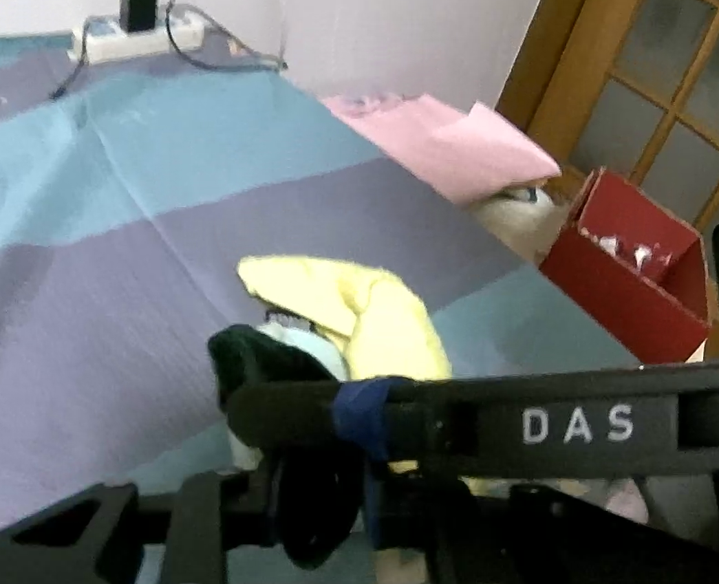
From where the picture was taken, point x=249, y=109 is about 19.0 inches away.
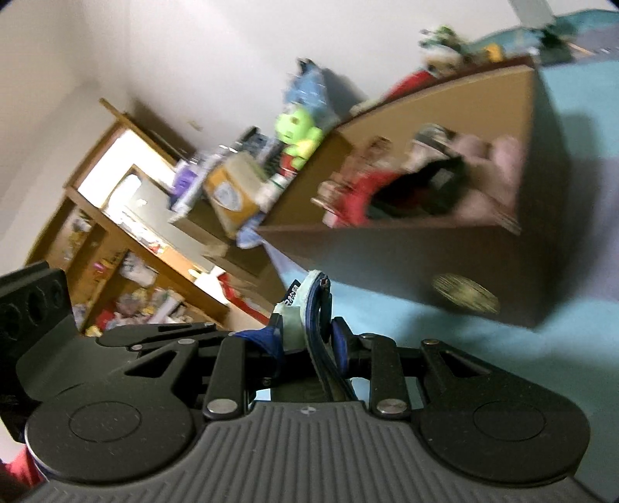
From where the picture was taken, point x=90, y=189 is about 90.9 inches away.
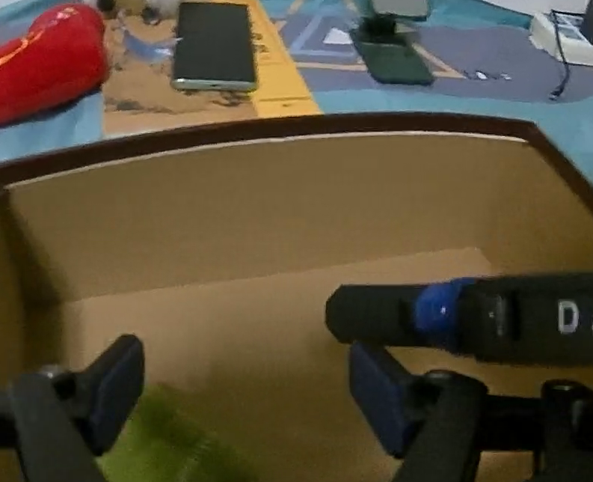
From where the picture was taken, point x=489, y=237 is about 14.0 inches away.
